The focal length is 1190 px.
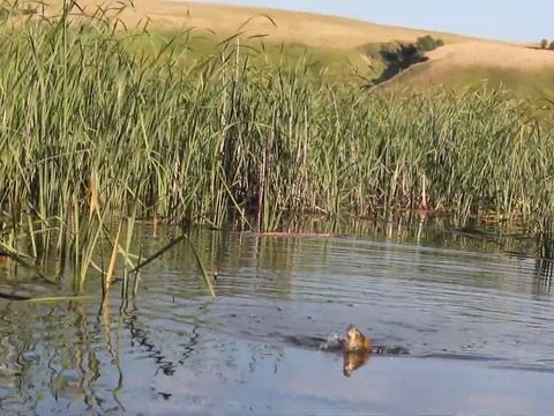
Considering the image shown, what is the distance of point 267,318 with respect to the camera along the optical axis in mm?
6450

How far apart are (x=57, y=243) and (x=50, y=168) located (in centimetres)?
54

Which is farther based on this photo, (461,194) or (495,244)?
(461,194)

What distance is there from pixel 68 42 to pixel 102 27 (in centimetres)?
70

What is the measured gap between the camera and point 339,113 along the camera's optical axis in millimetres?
13542

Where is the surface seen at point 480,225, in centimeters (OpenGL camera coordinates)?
(241, -21, -1412)

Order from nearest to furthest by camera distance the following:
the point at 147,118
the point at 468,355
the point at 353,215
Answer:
the point at 468,355, the point at 147,118, the point at 353,215

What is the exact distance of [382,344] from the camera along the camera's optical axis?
599cm

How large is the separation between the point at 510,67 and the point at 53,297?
52916 millimetres

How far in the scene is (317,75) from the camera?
42.8 ft

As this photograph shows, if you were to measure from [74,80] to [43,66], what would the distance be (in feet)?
1.06

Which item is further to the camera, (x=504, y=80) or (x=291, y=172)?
(x=504, y=80)

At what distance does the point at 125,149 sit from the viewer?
24.3 feet

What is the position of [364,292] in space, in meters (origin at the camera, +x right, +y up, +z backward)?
(0.56, -0.55, -7.71)

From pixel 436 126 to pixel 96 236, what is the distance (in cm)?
960

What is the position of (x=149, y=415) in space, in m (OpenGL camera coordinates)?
(-0.45, -0.73, -4.20)

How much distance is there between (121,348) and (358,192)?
330 inches

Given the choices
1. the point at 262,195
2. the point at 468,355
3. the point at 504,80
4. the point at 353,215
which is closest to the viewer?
the point at 468,355

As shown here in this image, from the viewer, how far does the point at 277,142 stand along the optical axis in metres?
11.5

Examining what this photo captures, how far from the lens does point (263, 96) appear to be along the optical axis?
11.6m

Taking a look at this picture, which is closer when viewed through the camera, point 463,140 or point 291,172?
point 291,172

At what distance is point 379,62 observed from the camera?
74146 millimetres

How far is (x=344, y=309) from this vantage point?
7.03m
